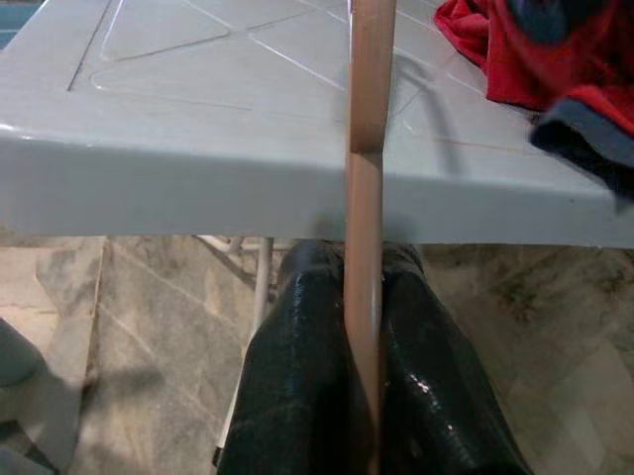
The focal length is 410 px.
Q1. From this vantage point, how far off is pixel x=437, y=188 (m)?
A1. roughly 0.157 m

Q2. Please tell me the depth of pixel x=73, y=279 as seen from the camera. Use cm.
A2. roughly 91.1 cm

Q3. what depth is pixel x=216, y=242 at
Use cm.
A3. roughly 107.3 cm

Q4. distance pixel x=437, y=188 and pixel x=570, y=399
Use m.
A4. roughly 1.127 m

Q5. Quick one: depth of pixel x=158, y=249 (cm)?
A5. roughly 102.7 cm

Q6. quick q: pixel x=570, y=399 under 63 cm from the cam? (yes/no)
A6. no

